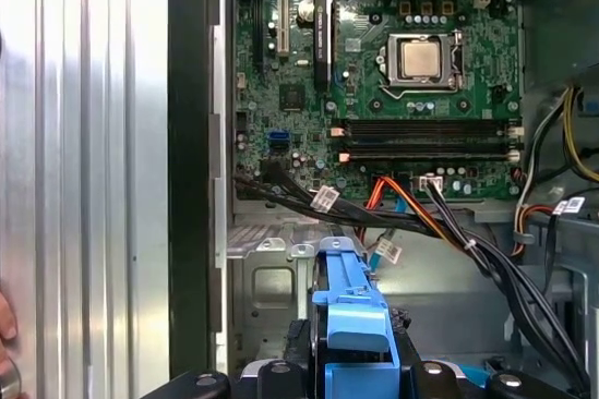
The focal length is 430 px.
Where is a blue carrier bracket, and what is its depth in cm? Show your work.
Pixel: (362, 391)
Edge pixels: (327, 334), (391, 328)
Size in the image = sqrt((391 - 327)^2 + (334 - 328)^2) = 64 px
Physical size ≈ 1.8 cm
Distance from the camera = focal length * physical size / size in the image = 430 * 1.8 / 64 = 12.1 cm
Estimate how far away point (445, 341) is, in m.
0.386
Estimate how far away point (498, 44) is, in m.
0.374
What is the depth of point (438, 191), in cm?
33.5
